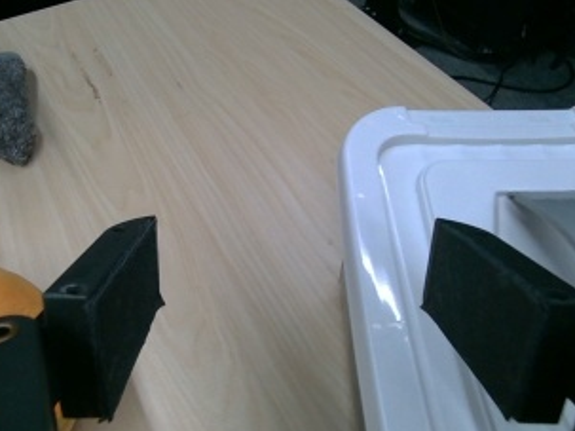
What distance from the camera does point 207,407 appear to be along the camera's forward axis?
0.256 m

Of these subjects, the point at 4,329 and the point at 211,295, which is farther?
the point at 211,295

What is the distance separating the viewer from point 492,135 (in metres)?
0.221

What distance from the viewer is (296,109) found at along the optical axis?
415mm

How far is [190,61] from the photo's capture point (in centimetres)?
44.9

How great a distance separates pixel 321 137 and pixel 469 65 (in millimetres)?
1446

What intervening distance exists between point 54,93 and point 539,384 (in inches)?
18.36

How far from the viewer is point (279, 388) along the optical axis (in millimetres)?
266

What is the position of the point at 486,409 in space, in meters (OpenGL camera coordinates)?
(0.068, -0.067, -0.149)

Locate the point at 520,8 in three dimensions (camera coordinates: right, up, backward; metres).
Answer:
(0.771, 0.688, -1.428)

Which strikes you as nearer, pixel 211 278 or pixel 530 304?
pixel 530 304

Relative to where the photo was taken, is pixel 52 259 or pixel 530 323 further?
pixel 52 259

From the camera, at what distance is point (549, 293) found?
0.071 meters

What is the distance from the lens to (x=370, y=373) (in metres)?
0.151

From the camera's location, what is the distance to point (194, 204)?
34.2 cm

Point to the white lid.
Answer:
[467,221]

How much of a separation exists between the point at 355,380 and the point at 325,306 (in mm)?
53

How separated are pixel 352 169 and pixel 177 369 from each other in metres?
0.175
